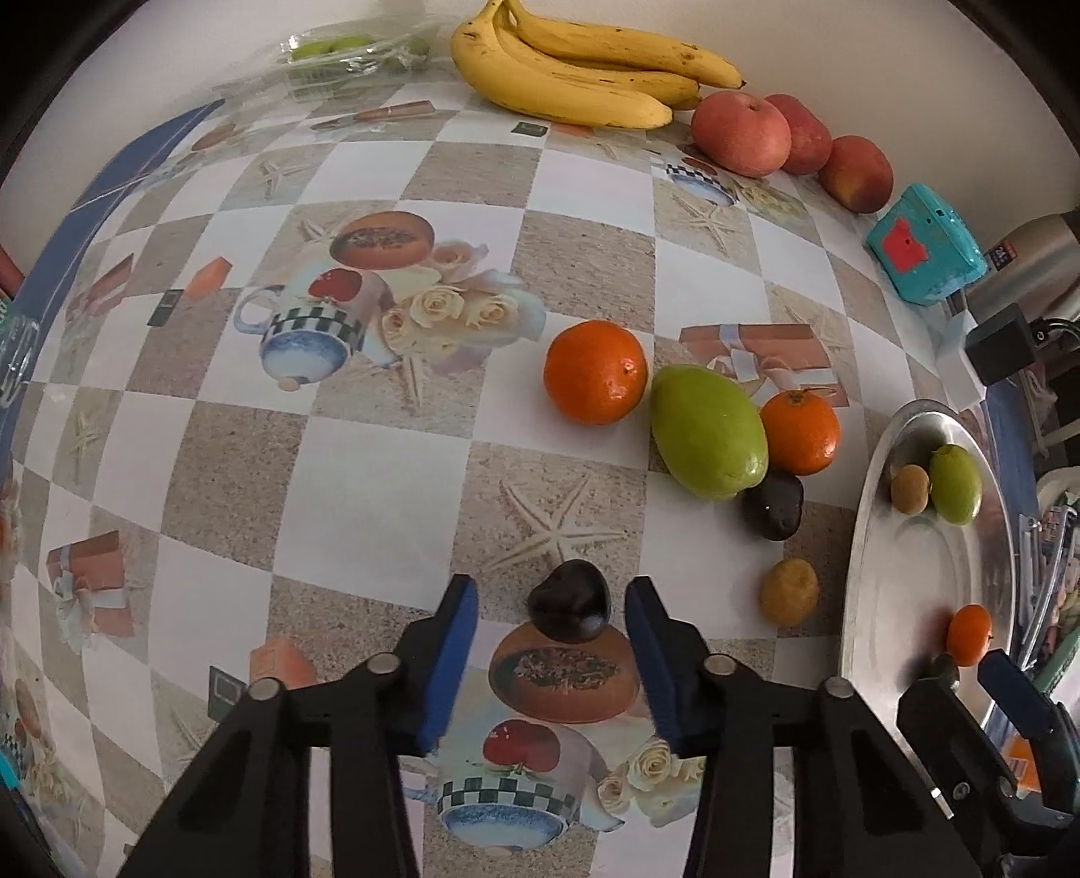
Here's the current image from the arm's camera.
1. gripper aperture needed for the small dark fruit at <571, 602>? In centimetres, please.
About 2.6 centimetres across.
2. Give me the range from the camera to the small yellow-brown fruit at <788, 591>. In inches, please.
It's 5.1 inches away.
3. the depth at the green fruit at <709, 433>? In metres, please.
Approximately 0.126 metres.
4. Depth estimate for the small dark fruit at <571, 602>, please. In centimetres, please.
It's roughly 12.0 centimetres from the lens.
